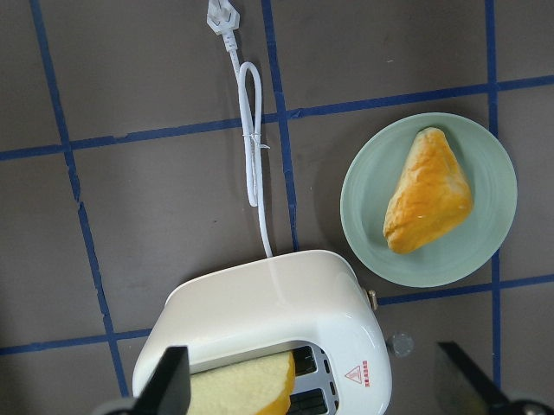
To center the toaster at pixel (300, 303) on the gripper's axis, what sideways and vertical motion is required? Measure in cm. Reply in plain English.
Go 0.6cm right and 4.3cm down.
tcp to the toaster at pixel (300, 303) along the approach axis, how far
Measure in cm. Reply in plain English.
Approximately 18.9cm.
